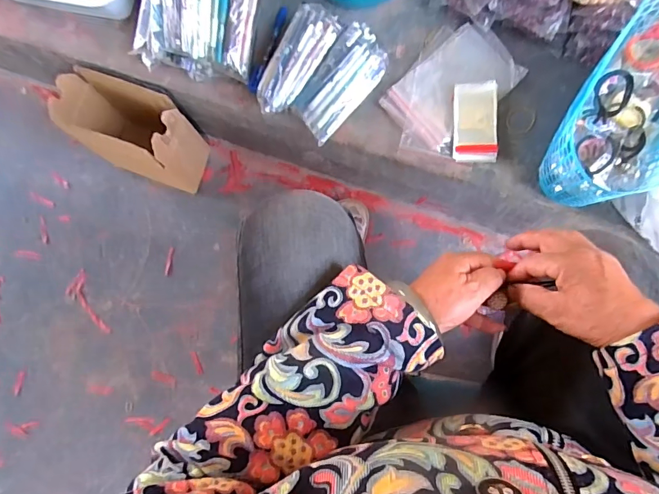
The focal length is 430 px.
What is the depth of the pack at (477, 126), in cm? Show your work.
Opposite edges: (475, 83), (475, 162)
True span ≈ 12.4 cm
Span in pixels = 162 - 83 = 79 px
Depth = focal length · true span / span in pixels = 430 · 12.4 / 79 = 67.5 cm
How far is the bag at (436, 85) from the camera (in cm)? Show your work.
Opposite edges: (498, 39), (405, 133)
True span ≈ 20.8 cm
Span in pixels = √((498 - 405)² + (133 - 39)²) = 132 px
Depth = focal length · true span / span in pixels = 430 · 20.8 / 132 = 67.8 cm
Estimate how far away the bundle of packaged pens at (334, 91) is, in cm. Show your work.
Opposite edges: (376, 36), (306, 126)
True span ≈ 17.6 cm
Span in pixels = √((376 - 306)² + (126 - 36)²) = 114 px
Depth = focal length · true span / span in pixels = 430 · 17.6 / 114 = 66.4 cm
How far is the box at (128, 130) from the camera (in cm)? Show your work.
Opposite edges: (48, 99), (208, 161)
True span ≈ 32.1 cm
Span in pixels = √((208 - 48)² + (161 - 99)²) = 172 px
Depth = focal length · true span / span in pixels = 430 · 32.1 / 172 = 80.2 cm
